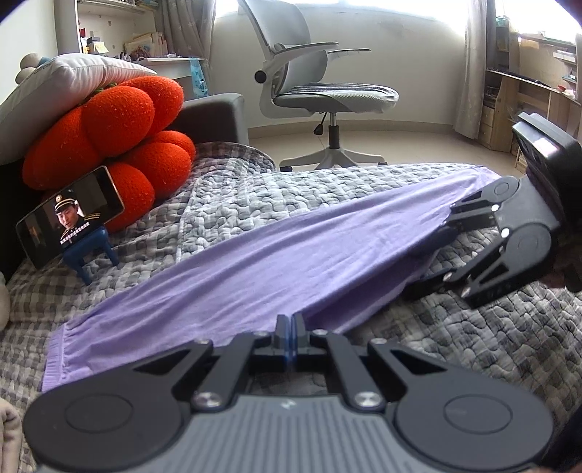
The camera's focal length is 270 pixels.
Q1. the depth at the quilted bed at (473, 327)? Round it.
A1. 20 centimetres.

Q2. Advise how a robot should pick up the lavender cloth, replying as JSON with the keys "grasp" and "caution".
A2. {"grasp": "pinch a free edge or a raised fold between the fingers and lift gently", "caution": "avoid gripping the quilted cover underneath along with the cloth"}

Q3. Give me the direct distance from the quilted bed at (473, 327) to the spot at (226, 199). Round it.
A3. 34 centimetres.

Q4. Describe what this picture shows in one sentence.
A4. A black robotic hand reaches onto a bed with a patterned quilted cover where a lavender cloth is spread out, with a phone on a stand, orange-red cushions and a grey office chair nearby.

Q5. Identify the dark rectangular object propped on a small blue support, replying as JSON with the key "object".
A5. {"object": "phone"}

